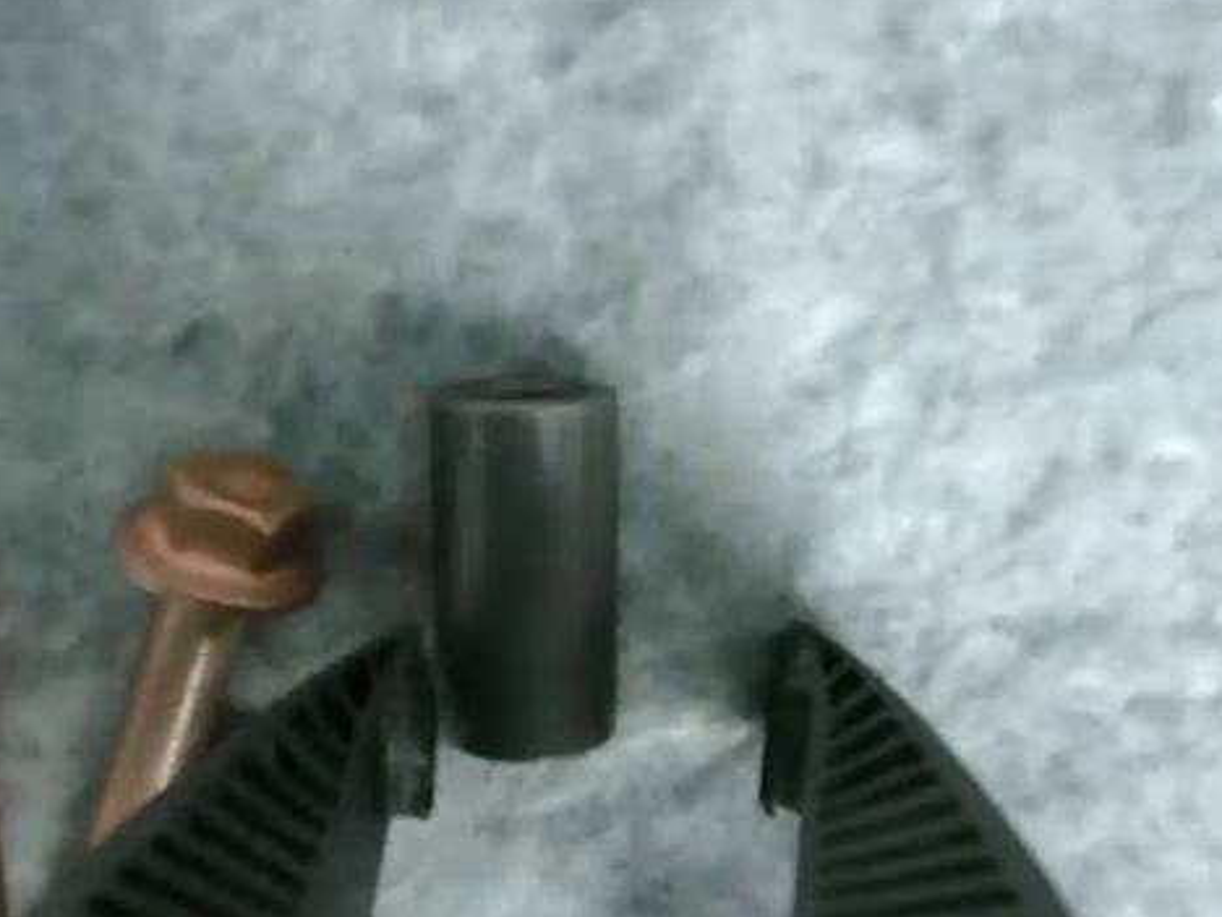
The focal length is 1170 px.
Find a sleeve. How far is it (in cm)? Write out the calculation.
Position in the image: (526, 563)
Edges: (524, 377), (524, 761)
Size in pixels = 761 - 377 = 384 px
Real size ~ 4.0 cm
Distance from the camera = focal length * real size / size in pixels = 1170 * 4.0 / 384 = 12.2 cm
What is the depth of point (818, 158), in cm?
12.6
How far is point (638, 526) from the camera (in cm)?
13.5
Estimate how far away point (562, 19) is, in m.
0.127
